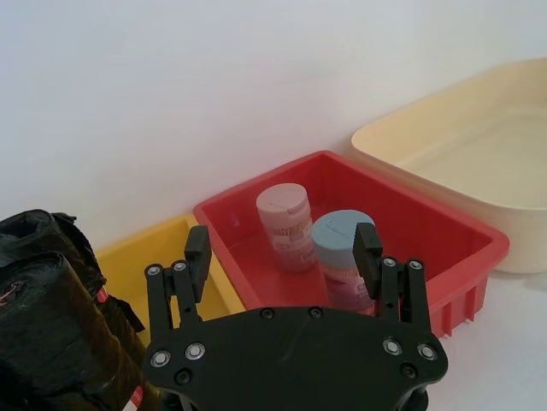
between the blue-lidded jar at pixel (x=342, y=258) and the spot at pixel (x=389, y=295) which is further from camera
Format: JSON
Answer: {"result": "blue-lidded jar at pixel (x=342, y=258)"}
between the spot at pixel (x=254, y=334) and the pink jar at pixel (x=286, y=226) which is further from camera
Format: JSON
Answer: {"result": "pink jar at pixel (x=286, y=226)"}
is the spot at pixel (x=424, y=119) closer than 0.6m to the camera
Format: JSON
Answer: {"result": true}
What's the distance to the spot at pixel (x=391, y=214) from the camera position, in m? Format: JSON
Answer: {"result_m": 0.336}
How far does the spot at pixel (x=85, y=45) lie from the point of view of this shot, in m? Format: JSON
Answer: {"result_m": 0.280}
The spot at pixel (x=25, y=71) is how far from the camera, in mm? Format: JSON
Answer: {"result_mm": 267}
